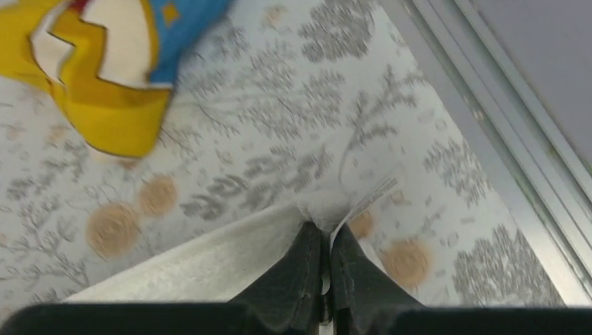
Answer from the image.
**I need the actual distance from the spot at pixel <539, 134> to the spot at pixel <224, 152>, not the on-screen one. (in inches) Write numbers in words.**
nine inches

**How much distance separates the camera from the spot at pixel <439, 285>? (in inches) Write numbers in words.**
ten inches

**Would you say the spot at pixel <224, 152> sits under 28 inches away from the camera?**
yep

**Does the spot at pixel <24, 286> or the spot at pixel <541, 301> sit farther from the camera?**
the spot at pixel <24, 286>

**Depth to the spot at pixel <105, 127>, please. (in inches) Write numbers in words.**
twelve inches

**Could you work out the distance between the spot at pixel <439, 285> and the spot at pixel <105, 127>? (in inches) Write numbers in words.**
nine inches

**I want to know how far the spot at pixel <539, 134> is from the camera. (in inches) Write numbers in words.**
eleven inches

